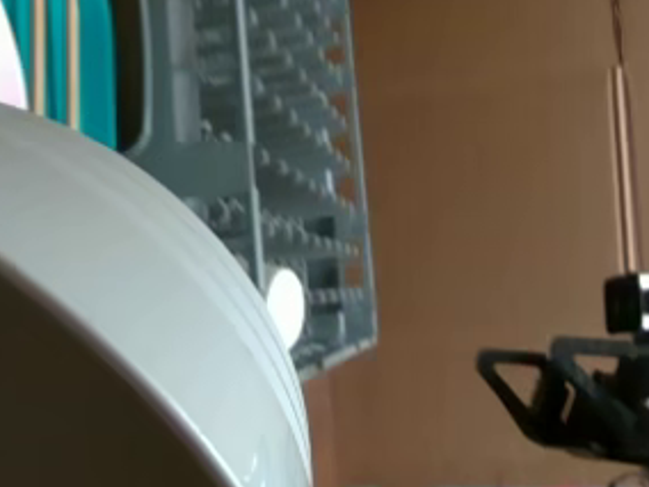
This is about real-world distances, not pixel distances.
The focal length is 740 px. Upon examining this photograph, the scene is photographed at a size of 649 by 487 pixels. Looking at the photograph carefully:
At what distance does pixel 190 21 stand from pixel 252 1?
0.821ft

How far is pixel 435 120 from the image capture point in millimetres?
1109

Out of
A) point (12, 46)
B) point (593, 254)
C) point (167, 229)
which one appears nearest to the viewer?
point (167, 229)

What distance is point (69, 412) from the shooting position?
0.429 ft

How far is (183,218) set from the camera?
0.102 meters

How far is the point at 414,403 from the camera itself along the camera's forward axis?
1102 mm

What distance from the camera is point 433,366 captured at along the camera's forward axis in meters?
1.097

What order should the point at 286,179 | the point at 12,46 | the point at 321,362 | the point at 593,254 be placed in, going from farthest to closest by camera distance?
1. the point at 593,254
2. the point at 286,179
3. the point at 321,362
4. the point at 12,46

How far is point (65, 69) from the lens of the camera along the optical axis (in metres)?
0.441

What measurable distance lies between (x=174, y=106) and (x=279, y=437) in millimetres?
429

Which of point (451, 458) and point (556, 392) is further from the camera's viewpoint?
point (451, 458)

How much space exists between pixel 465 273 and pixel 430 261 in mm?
53

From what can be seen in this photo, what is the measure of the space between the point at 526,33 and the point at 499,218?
0.270 meters

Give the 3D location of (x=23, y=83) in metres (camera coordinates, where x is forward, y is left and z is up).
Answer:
(0.396, 0.161, 0.086)

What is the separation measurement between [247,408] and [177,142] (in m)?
0.422

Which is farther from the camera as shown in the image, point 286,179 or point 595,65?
point 595,65

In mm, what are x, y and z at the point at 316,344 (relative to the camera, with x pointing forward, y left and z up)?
(779, 9, -106)

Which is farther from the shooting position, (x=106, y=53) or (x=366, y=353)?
(x=366, y=353)

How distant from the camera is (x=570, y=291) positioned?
106.4cm

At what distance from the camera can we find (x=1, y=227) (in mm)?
69

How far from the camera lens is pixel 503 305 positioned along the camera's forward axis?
1.081 m

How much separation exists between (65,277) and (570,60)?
1.103 meters

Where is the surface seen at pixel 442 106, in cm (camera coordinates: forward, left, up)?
(110.7, -17.3, 20.2)
